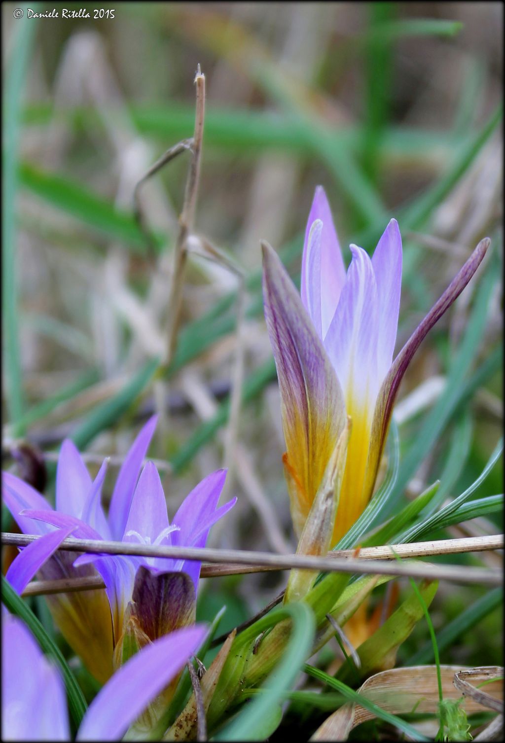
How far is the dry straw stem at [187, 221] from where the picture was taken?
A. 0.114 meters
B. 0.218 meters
A
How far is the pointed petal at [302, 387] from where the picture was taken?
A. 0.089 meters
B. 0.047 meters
A
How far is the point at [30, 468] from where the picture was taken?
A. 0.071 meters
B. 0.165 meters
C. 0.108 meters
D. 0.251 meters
C
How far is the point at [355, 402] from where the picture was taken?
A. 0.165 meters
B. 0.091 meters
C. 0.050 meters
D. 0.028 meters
B
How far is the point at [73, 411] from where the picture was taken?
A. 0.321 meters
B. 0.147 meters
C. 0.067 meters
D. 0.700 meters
B
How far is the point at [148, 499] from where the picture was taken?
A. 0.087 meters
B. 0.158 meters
A
